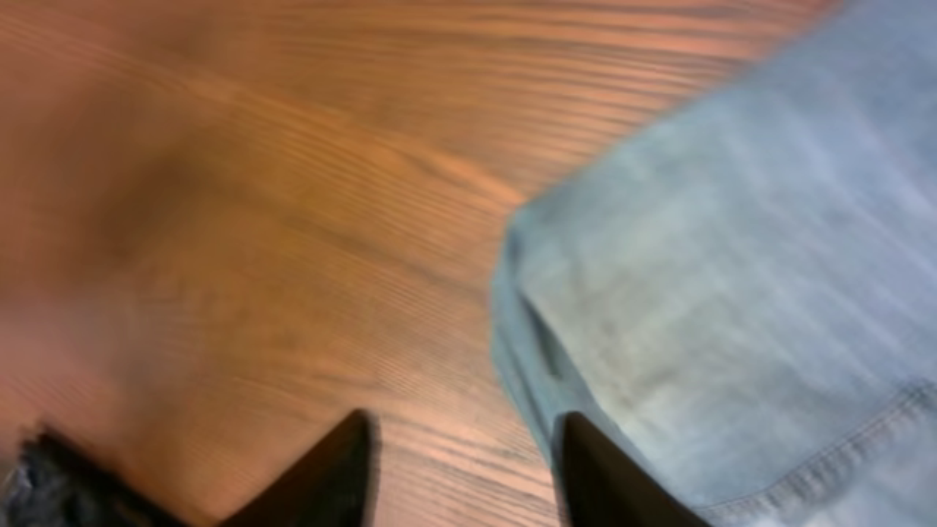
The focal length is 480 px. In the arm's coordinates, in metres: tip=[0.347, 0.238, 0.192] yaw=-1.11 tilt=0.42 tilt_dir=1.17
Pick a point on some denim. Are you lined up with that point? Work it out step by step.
Denim: pixel (713, 293)
Where the gripper would land: (559, 283)
Gap right in the image ≈ 0.084 m
Gap up in the image ≈ -0.002 m
Image right, in the arm's axes = (cos(yaw), sin(yaw)) = (cos(-1.11), sin(-1.11)) = (0.445, -0.896)
Image up, in the arm's axes = (-sin(yaw), cos(yaw)) = (0.896, 0.445)
Move = gap right × image right + gap up × image up = 0.084 × (0.445, -0.896) + (-0.002) × (0.896, 0.445) = (0.036, -0.076) m
New position = tip + move = (0.347, 0.238) + (0.036, -0.076) = (0.383, 0.162) m
Length of the move = √(0.036² + (-0.076)²) = 0.084 m
Lined up (within 0.02 m)? 0.084 ≥ 0.02, so no
